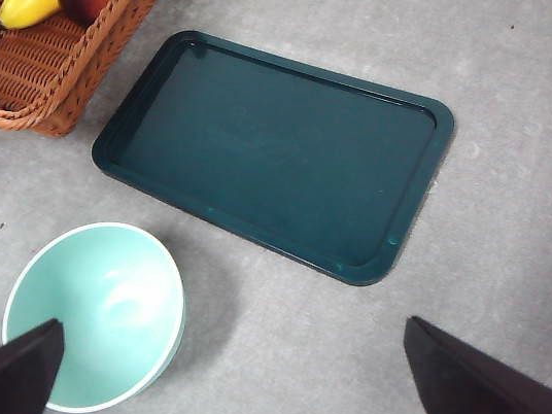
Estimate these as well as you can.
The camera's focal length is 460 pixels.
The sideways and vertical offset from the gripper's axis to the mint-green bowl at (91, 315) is 106 mm to the left and 117 mm down.
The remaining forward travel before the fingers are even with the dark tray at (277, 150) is 266 mm.
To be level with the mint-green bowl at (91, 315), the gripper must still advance 191 mm.
